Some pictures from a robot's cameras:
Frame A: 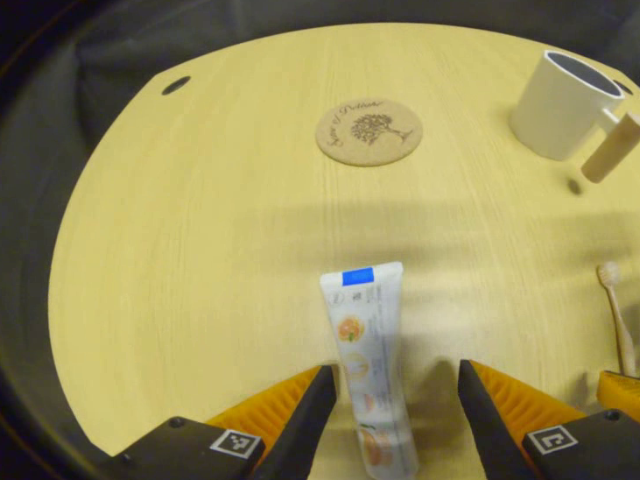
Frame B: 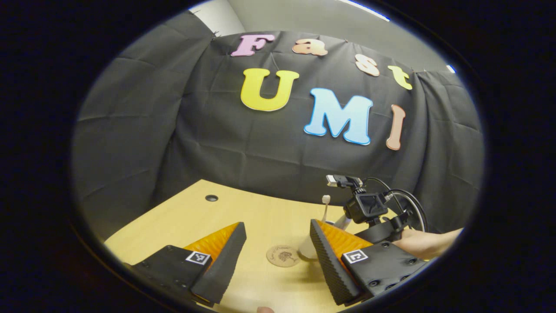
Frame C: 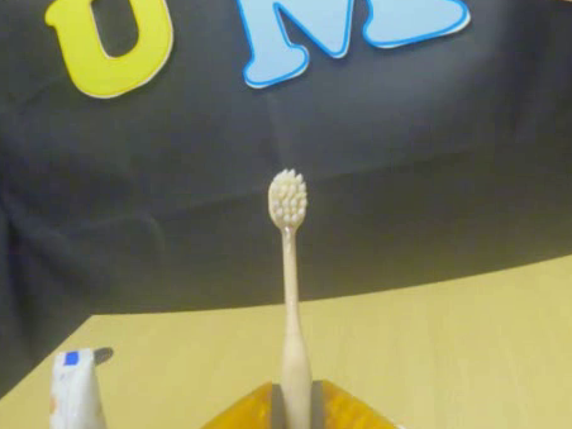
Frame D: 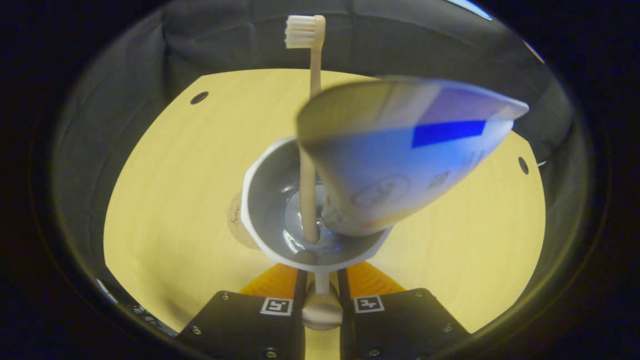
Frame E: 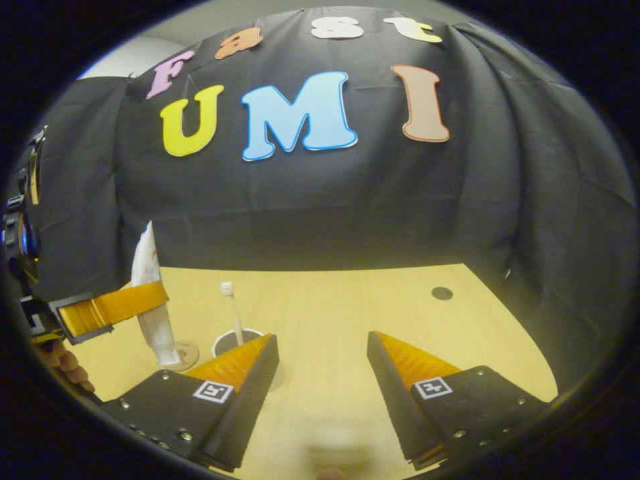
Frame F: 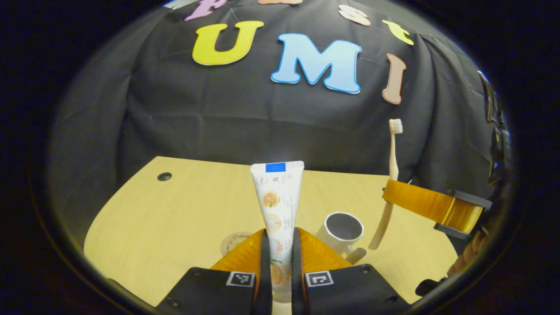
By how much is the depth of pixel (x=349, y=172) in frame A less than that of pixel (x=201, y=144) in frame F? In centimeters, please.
48.4

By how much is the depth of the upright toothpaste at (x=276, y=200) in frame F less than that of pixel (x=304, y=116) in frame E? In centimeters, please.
41.1

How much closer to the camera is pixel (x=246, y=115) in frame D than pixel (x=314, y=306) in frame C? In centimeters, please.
27.8

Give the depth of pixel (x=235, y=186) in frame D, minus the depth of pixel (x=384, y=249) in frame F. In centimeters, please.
-5.5

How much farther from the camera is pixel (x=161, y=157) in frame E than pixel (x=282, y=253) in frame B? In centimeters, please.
29.7

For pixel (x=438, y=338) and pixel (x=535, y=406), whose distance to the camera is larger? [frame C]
pixel (x=438, y=338)

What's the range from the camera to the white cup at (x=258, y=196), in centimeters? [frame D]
9.4

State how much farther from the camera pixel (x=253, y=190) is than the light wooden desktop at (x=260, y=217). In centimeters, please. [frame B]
31.9

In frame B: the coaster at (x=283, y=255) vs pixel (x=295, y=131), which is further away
pixel (x=295, y=131)

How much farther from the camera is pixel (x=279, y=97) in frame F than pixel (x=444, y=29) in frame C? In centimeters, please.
19.4

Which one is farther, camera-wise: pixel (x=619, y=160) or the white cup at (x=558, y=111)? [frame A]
white cup at (x=558, y=111)

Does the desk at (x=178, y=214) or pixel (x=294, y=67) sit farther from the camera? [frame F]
pixel (x=294, y=67)

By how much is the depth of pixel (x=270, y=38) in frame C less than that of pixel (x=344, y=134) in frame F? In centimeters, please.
15.4

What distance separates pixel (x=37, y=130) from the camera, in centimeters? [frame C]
78.9

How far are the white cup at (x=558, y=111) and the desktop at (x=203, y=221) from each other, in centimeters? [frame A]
34.3

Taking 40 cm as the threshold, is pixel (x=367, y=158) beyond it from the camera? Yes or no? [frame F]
Yes

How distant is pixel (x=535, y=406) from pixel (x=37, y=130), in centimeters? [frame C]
102.9

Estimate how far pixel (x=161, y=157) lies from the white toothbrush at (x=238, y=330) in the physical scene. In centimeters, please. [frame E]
83.8

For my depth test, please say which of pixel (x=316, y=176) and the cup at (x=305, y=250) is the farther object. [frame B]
pixel (x=316, y=176)

